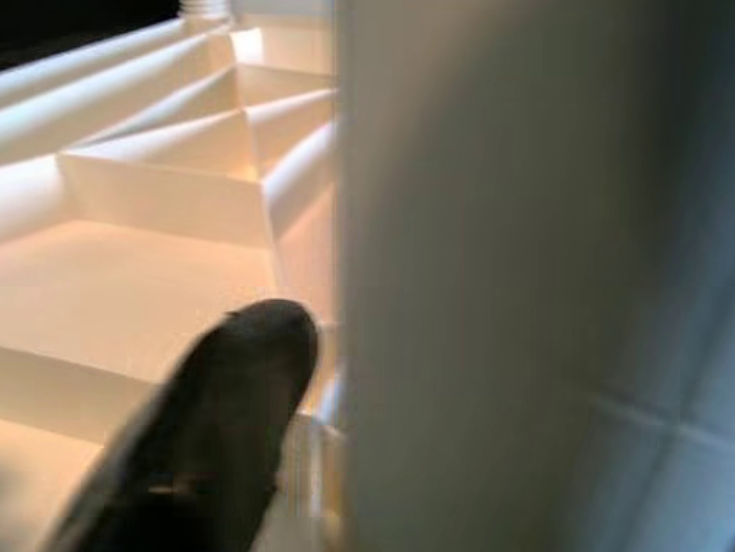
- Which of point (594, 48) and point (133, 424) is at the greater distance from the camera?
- The more distant is point (133, 424).
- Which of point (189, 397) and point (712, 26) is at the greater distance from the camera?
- The more distant is point (189, 397).
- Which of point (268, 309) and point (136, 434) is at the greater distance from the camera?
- The more distant is point (268, 309).
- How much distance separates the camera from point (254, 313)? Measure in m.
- It's about 0.092 metres away.
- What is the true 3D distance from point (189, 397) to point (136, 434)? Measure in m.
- They're about 0.007 metres apart.
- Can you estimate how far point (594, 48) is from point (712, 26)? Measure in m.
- Straight line: 0.007 metres.
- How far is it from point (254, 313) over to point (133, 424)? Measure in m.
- Roughly 0.026 metres.
